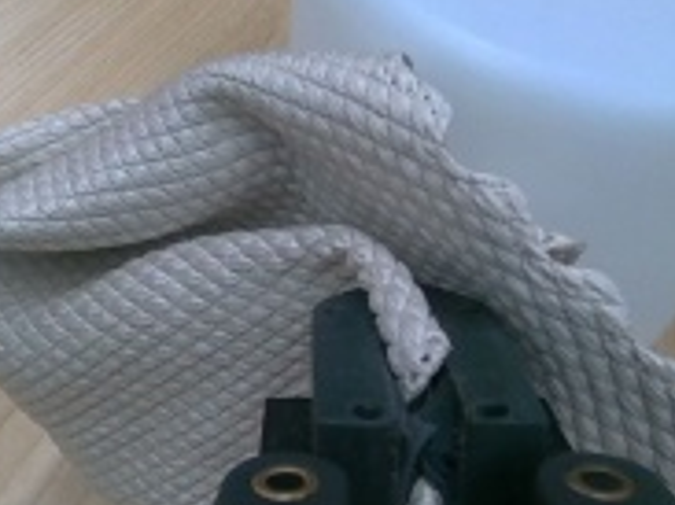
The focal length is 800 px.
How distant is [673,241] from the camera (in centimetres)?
10.0

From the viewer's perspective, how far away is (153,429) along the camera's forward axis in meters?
0.13

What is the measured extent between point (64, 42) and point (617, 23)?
208 mm

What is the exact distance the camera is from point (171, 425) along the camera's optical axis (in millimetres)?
127

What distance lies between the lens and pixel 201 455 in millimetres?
130

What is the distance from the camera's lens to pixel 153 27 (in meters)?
0.27

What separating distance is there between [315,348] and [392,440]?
0.69 inches

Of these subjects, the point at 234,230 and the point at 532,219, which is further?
the point at 234,230

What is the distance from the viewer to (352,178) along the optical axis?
0.10 meters

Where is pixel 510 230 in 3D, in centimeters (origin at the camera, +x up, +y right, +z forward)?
(0.2, 1.9, 9.1)

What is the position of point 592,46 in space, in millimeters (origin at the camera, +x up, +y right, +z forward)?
(25, 31, 99)

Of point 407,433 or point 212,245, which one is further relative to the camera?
point 212,245

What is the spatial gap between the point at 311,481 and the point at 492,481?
1.8cm

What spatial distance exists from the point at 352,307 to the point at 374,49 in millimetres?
30

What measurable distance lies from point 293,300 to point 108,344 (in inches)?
1.22

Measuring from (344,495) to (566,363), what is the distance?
0.04 m

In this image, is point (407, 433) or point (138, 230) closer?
point (407, 433)

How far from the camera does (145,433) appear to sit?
13.0cm

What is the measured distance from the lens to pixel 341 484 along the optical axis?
0.229 feet

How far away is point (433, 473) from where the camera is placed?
82 mm

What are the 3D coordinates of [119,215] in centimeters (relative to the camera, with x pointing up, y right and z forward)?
(0.5, -2.9, 10.8)
